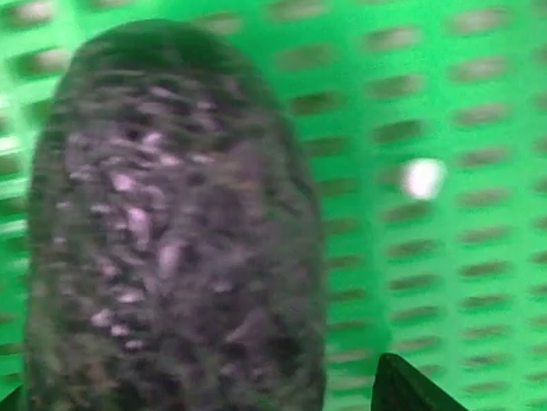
Would you say the spot at pixel x=250, y=340 sits under 0.09m away from the camera? Yes
Range to the spot at pixel x=531, y=222 in m? Number only. 0.096
Tell me how far it is between the spot at pixel x=67, y=10 and the spot at pixel x=0, y=146. Report lengths in m. Number only. 0.023
Estimate the camera's range to the spot at pixel x=217, y=227. Report lengths in m. Number only. 0.063
Depth reading at the spot at pixel x=67, y=10 in m? Number only. 0.071
Give the depth of the spot at pixel x=429, y=4 relative to the camera. Report lengths in m. Number only. 0.077
Guess how far the spot at pixel x=0, y=146 is from the lens. Report lengths in m. Number only. 0.078
